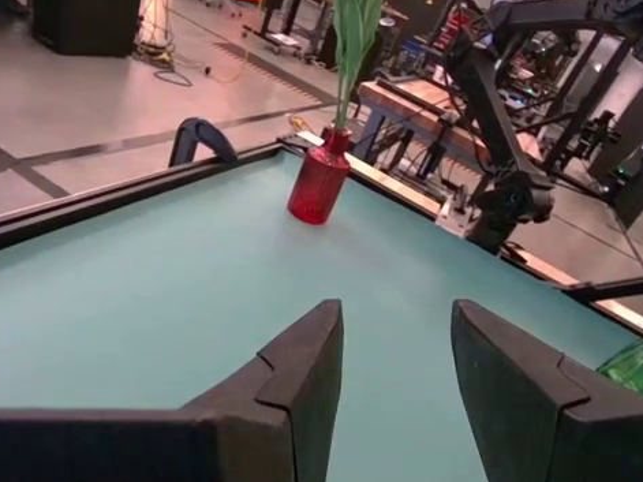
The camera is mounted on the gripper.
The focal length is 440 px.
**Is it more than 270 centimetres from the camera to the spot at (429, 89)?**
No

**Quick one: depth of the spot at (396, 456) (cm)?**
32.9 centimetres

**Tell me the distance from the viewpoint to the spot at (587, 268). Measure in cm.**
331.2 centimetres

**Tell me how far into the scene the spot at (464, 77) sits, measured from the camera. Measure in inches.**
27.0 inches

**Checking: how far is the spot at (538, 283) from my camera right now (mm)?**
681 millimetres

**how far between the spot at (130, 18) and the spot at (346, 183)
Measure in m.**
3.448 metres

